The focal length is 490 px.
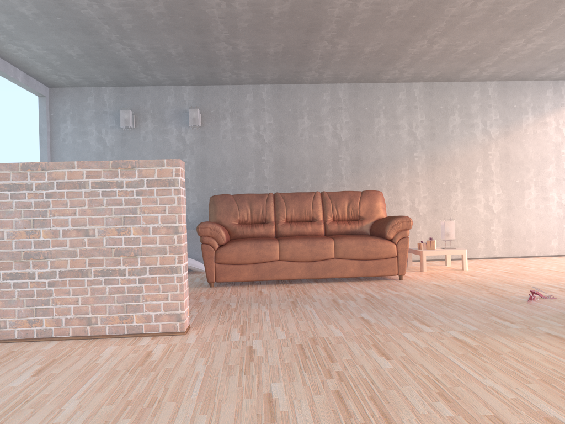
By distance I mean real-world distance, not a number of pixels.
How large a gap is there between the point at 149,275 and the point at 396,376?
5.14 feet

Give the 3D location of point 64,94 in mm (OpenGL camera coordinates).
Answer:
(-2889, 1559, -6478)

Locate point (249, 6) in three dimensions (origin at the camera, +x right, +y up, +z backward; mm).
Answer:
(-277, 1736, -4134)

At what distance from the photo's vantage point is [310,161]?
6664 mm

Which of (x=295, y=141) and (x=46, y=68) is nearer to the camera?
(x=46, y=68)

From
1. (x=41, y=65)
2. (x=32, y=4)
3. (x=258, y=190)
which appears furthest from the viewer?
(x=258, y=190)

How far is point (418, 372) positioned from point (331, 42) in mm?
3830

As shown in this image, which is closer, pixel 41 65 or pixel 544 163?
pixel 41 65

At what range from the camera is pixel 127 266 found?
292 cm

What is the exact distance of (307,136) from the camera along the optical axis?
6.66 metres

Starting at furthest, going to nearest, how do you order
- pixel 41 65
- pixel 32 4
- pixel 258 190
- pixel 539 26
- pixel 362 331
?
pixel 258 190 > pixel 41 65 > pixel 539 26 > pixel 32 4 > pixel 362 331

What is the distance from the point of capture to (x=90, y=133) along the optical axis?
21.3ft

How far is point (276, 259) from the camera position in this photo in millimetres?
4882

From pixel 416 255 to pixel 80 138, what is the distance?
480 cm

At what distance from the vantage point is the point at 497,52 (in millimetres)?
5568

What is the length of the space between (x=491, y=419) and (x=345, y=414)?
0.48 m

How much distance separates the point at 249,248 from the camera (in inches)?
191

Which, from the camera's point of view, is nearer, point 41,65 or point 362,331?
point 362,331

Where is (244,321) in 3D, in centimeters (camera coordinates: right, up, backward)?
(-26, -73, -327)

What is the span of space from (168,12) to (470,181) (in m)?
4.62

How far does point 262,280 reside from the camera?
4.88 m

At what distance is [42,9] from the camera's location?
4.08m

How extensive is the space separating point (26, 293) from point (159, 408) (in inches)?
59.9
